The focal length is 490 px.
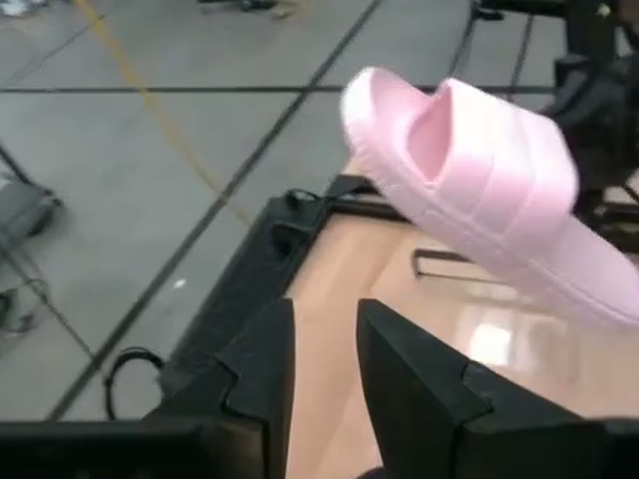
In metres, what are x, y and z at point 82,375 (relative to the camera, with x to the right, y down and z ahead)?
(-0.936, 0.538, 1.836)

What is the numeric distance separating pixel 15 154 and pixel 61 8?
320.4 centimetres

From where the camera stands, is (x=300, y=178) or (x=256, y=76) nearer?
(x=300, y=178)

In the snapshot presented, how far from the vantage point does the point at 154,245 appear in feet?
7.569

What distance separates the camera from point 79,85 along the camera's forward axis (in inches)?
157.58

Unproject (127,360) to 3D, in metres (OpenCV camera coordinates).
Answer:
(-0.614, 0.387, 1.497)

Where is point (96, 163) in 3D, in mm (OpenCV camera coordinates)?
(-1448, -493, 3025)

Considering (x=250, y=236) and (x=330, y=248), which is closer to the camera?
(x=330, y=248)

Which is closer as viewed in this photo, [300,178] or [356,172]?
[356,172]

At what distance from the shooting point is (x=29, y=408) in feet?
5.845

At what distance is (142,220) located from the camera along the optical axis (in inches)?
97.28

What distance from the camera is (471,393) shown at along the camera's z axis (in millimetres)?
66

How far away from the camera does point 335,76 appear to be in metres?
3.050

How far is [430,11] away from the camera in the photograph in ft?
11.106

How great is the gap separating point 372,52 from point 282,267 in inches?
106.97

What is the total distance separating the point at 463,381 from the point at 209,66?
391.6cm

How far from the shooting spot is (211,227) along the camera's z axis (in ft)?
7.551

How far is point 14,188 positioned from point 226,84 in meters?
1.536

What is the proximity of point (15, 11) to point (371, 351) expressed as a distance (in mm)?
6853

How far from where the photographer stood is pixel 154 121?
324.2 cm

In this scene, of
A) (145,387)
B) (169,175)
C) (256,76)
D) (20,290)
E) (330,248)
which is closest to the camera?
(330,248)

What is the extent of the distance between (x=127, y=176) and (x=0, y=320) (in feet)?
3.468

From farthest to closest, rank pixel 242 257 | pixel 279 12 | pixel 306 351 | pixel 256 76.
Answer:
1. pixel 279 12
2. pixel 256 76
3. pixel 242 257
4. pixel 306 351
